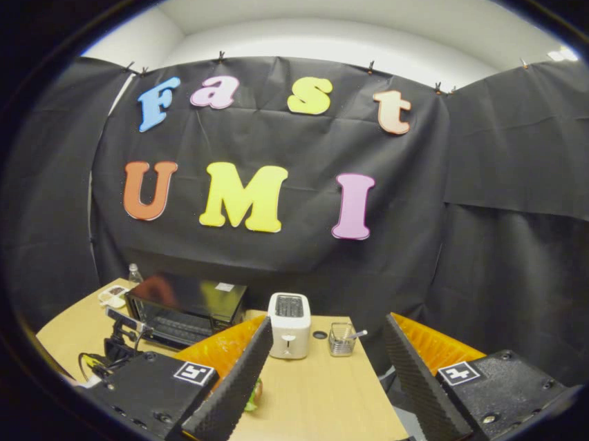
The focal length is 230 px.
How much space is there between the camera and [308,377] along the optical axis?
45.9 centimetres

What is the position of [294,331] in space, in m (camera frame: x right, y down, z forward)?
(-0.007, 0.331, 0.518)

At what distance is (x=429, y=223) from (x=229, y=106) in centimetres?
108.3

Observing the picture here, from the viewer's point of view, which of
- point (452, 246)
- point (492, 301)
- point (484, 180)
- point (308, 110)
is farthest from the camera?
point (308, 110)

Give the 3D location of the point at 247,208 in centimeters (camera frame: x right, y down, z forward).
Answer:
(-19.3, -5.5, 88.9)

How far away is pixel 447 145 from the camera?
0.809m

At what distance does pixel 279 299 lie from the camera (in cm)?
66.2

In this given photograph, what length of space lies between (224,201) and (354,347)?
2.629 ft

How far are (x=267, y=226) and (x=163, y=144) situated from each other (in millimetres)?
674

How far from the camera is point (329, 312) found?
89.5 centimetres

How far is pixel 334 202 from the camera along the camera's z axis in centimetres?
87.2

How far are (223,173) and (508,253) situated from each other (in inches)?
44.28

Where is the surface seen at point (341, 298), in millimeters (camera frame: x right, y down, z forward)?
(200, 383, 891)

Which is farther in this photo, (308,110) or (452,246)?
(308,110)

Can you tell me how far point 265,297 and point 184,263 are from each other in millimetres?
386

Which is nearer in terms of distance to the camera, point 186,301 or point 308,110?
point 186,301

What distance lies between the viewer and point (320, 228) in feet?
2.878

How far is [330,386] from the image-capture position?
1.381ft

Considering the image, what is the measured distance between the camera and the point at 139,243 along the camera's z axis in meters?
0.864

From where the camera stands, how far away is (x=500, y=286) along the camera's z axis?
45.7 cm

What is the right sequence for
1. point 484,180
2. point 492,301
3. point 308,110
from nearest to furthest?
point 492,301
point 484,180
point 308,110

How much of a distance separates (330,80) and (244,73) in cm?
43.0

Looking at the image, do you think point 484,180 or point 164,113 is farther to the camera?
point 164,113
